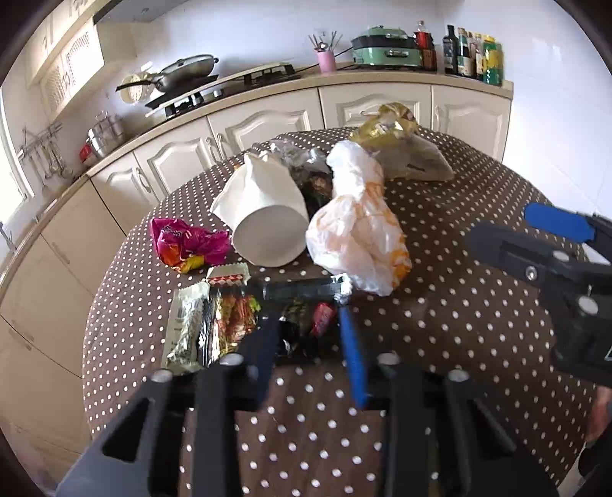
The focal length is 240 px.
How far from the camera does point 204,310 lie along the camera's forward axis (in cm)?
14.8

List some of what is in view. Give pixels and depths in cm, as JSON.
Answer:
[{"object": "round brown desk", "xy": [458, 344], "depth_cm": 10.7}]

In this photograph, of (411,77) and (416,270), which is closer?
(416,270)

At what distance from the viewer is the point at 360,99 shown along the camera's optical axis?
25.98 inches

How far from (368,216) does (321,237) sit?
0.031 meters

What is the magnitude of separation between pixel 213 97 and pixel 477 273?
1.027 m

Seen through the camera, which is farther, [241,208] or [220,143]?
[220,143]

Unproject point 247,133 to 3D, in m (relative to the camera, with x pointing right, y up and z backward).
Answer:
(-0.219, 0.441, -0.756)

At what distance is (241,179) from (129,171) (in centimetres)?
106.0

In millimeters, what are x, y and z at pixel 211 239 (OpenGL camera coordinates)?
(-78, 13, -181)

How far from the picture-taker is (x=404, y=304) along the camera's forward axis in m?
0.133

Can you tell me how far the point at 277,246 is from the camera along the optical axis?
0.530ft

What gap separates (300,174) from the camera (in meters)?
0.195

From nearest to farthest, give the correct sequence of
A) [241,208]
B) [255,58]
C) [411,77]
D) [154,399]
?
[154,399] → [241,208] → [411,77] → [255,58]

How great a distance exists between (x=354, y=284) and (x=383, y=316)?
0.089ft

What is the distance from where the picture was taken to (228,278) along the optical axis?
166 mm

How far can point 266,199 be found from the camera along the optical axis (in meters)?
0.144

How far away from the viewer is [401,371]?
0.226 feet
